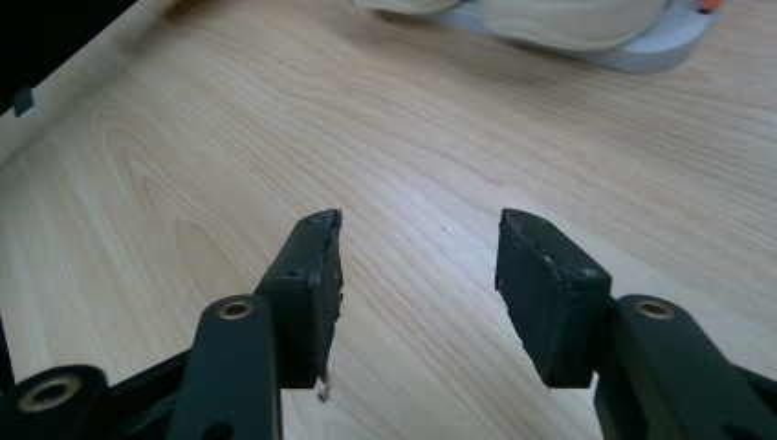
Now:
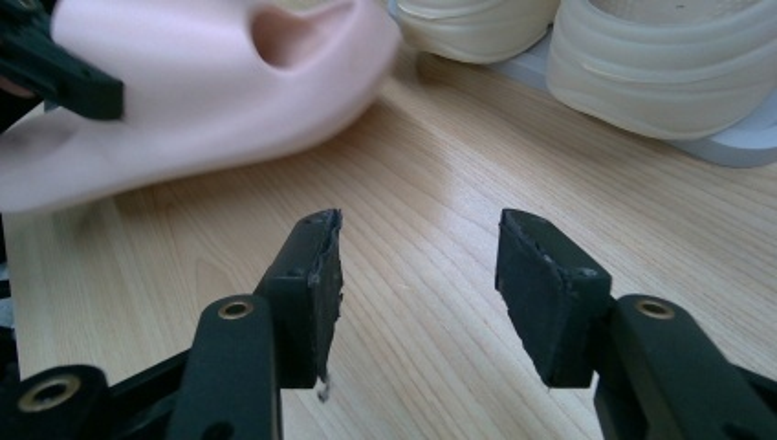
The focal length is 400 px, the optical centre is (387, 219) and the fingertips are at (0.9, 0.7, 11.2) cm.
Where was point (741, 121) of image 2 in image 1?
[649, 31]
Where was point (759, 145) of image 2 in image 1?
[664, 48]
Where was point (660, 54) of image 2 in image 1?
out of view
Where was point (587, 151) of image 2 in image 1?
[523, 78]
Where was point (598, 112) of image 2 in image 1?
[526, 34]
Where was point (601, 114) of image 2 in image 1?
[529, 35]
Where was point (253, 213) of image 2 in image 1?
[227, 173]
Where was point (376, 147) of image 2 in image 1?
[336, 101]
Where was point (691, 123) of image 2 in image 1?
[608, 30]
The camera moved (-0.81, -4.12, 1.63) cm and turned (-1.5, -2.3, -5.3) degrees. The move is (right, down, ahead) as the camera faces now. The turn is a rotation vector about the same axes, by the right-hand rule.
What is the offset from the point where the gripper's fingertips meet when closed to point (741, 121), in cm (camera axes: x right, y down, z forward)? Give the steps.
Match in image 1: (649, 31)
Lens distortion: small
Corrected for the turn = (649, 31) rotated by (1.5, 2.3, 5.3) degrees = (694, 39)
Parallax in y = 39 - 121 = -82 px
Pixels from centre = 39 - 219 = -180 px
Depth = (focal length * move down - pixels from centre * move ahead) / parallax = (400 * (-4.12) - (-180) * 1.63) / (-82) = (-1648 - (-293.4)) / (-82) = -1354.6 / (-82) = 16.5 cm
Right of the camera = (x - centre x) * depth / focal length = (741 - 387) * 16.5 / 400 = 14.6 cm
Down from the camera = (y - centre y) * depth / focal length = (121 - 219) * 16.5 / 400 = -4.0 cm
Offset = (right, down, depth) - fingertips = (14.6, -4.0, 16.5) - (0.9, 0.7, 11.2) = (13.7, -4.7, 5.3) cm
Would closing now pinch that exact spot? no
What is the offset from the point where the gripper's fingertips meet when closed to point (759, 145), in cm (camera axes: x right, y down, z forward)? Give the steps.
Match in image 1: (664, 48)
Lens distortion: small
Corrected for the turn = (664, 48) rotated by (1.5, 2.3, 5.3) degrees = (708, 58)
Parallax in y = 58 - 145 = -87 px
Pixels from centre = 58 - 219 = -161 px
Depth = (focal length * move down - pixels from centre * move ahead) / parallax = (400 * (-4.12) - (-161) * 1.63) / (-87) = (-1648 - (-262.43)) / (-87) = -1385.57 / (-87) = 15.9 cm
Right of the camera = (x - centre x) * depth / focal length = (759 - 387) * 15.9 / 400 = 14.8 cm
Down from the camera = (y - centre y) * depth / focal length = (145 - 219) * 15.9 / 400 = -2.9 cm
Offset = (right, down, depth) - fingertips = (14.8, -2.9, 15.9) - (0.9, 0.7, 11.2) = (13.9, -3.6, 4.7) cm
Would closing now pinch that exact spot? no
